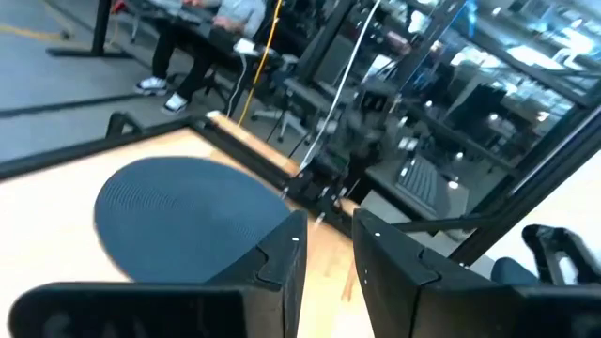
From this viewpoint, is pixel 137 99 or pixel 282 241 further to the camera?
pixel 137 99

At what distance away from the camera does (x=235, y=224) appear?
59.2 centimetres

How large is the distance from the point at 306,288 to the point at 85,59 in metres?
2.911

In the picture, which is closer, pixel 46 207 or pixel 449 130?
pixel 46 207

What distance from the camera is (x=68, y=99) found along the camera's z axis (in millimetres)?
1979

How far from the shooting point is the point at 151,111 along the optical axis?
2374mm

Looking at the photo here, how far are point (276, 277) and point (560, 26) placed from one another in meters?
3.759

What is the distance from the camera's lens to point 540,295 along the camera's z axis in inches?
1.38

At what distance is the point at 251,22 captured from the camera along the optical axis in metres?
2.518

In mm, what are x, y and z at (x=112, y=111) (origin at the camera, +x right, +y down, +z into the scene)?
(-1343, -428, 2121)

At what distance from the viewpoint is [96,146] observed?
0.577 meters

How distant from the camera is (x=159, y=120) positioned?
7.600 feet

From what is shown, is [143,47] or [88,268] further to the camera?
[143,47]

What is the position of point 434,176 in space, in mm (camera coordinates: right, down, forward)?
(500, 19, 1157)

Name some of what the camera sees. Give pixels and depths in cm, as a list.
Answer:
- table [56, 221]: 42.8 cm

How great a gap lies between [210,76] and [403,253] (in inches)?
115.89

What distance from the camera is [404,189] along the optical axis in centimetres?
92.7

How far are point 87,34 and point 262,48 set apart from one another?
1.871m
